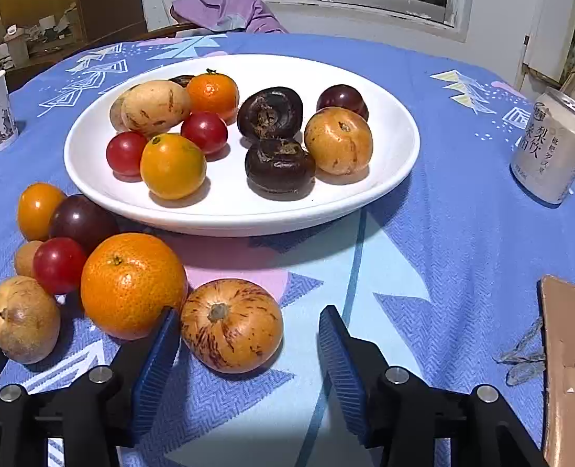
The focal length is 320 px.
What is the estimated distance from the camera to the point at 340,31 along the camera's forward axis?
3.664 ft

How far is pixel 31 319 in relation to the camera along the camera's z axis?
102 millimetres

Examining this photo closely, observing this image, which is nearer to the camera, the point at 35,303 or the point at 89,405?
the point at 89,405

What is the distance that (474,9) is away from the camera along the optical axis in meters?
0.892

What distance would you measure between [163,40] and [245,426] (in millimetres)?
604

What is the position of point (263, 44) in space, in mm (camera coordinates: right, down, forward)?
(-30, -288, 432)

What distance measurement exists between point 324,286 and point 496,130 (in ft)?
0.994

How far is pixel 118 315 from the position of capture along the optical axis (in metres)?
0.108

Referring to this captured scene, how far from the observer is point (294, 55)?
0.405 m

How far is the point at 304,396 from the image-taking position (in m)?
0.121

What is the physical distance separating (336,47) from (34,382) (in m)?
0.526

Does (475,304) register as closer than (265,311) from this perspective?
No

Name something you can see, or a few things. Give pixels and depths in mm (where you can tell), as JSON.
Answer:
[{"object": "white oval plate", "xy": [385, 184], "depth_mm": 158}, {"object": "drink can", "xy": [551, 147]}, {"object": "striped orange fruit", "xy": [232, 325], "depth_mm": 111}, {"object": "purple cloth", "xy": [228, 12], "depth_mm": 876}]

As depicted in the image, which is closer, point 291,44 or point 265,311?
point 265,311

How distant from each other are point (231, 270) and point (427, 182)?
158 millimetres

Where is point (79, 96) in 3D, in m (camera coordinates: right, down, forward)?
(-0.270, -0.184, 0.332)

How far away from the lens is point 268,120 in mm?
212

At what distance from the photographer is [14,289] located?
106 millimetres
